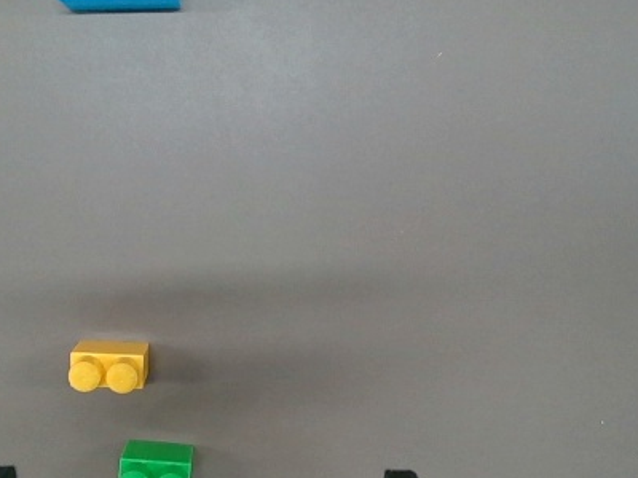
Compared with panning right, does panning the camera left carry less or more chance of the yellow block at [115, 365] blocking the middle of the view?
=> more
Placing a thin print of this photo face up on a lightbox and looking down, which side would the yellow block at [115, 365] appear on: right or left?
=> left
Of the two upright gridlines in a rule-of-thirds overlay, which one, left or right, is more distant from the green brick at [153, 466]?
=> right
